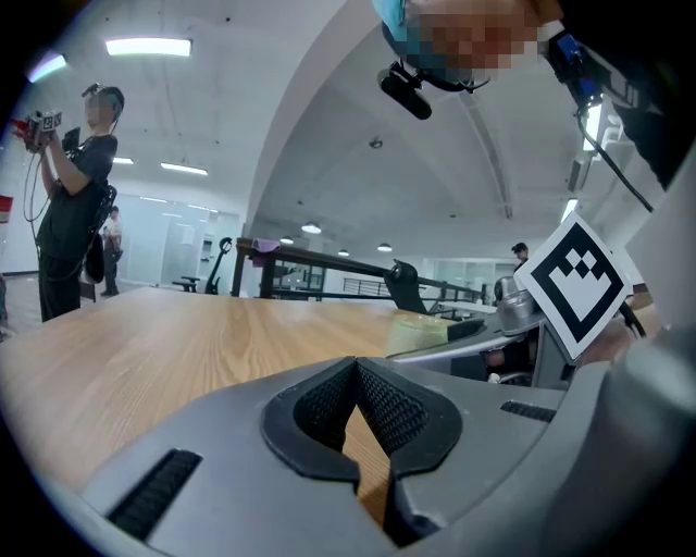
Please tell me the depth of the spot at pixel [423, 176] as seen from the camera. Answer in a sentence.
By my estimate, the spot at pixel [423, 176] is 3.18 m from the camera.
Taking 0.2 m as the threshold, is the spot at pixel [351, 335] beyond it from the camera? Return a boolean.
True
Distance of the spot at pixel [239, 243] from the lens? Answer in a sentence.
The spot at pixel [239, 243] is at a depth of 0.68 m.
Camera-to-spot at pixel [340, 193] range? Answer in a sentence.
The scene depth at the spot at pixel [340, 193] is 4.22 m.
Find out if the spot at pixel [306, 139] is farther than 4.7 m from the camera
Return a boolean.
False
